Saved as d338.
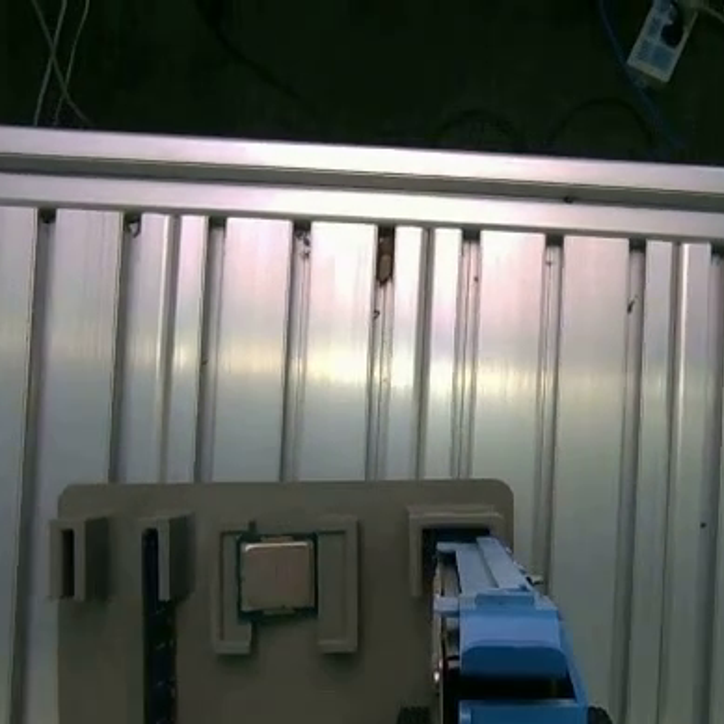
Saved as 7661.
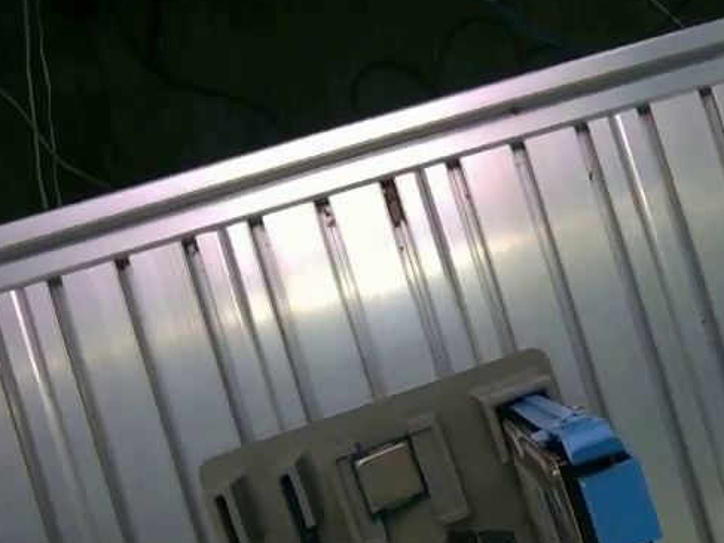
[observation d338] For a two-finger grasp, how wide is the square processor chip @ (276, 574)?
3.3 cm

